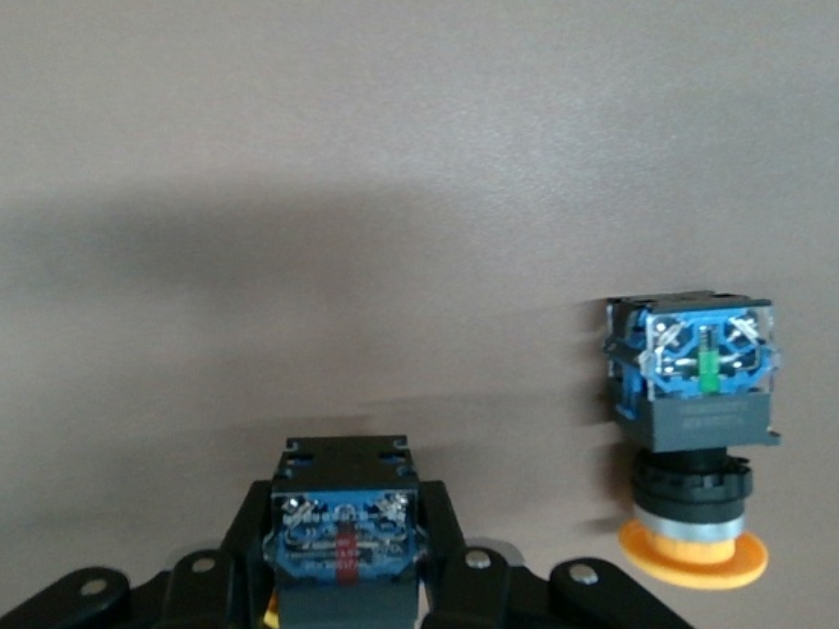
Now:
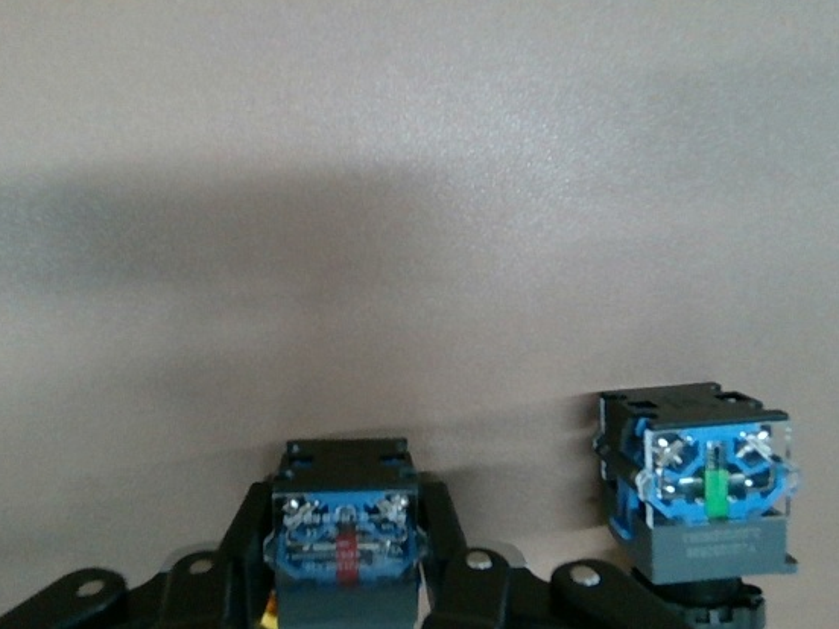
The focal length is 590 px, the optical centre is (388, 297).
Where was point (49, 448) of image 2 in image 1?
[125, 344]
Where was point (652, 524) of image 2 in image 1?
[653, 398]
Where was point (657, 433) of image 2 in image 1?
[656, 317]
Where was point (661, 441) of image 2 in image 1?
[660, 326]
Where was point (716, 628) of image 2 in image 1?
[709, 491]
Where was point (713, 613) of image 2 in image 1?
[707, 478]
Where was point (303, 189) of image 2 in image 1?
[349, 114]
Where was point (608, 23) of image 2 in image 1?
out of view
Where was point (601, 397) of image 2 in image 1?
[608, 303]
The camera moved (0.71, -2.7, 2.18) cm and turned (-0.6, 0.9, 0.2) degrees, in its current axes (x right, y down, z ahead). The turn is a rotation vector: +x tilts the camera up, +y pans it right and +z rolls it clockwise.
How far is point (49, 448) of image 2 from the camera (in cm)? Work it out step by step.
In image 1: (125, 344)
Lens distortion: small
Without the rotation = (125, 344) rotated by (0.6, -0.9, -0.2) degrees = (114, 339)
Parallax in y = 339 − 448 = -109 px
Pixels from centre = 339 − 297 = 42 px
Depth = (focal length × move down − pixels from centre × move ahead) / parallax = (590 × (-2.7) − 42 × 2.18) / (-109) = (-1593 − 91.56) / (-109) = -1684.56 / (-109) = 15.5 cm
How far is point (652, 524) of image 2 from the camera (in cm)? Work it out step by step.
In image 1: (653, 398)
Lens distortion: small
Without the rotation = (653, 398) rotated by (0.6, -0.9, -0.2) degrees = (642, 390)
Parallax in y = 390 − 524 = -134 px
Pixels from centre = 390 − 297 = 93 px
Depth = (focal length × move down − pixels from centre × move ahead) / parallax = (590 × (-2.7) − 93 × 2.18) / (-134) = (-1593 − 202.74) / (-134) = -1795.74 / (-134) = 13.4 cm
